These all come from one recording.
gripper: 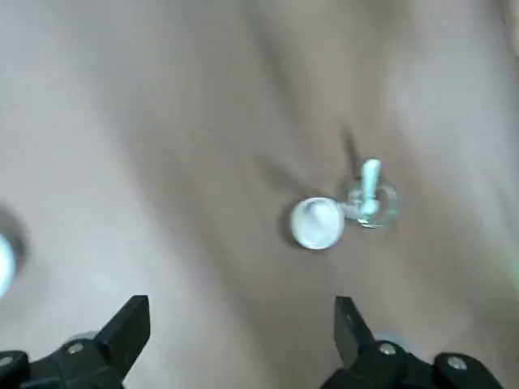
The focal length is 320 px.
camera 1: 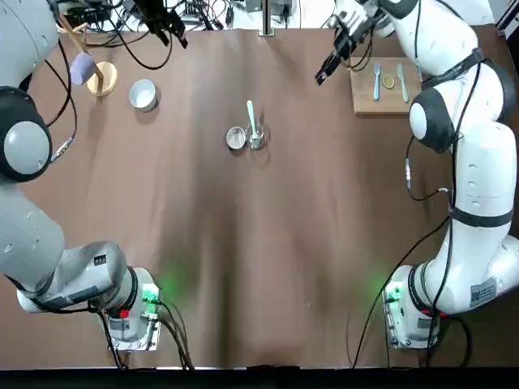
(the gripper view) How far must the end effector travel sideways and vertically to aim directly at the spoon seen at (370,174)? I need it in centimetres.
right 15.4 centimeters and up 4.8 centimeters
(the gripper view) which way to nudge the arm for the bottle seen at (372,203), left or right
right
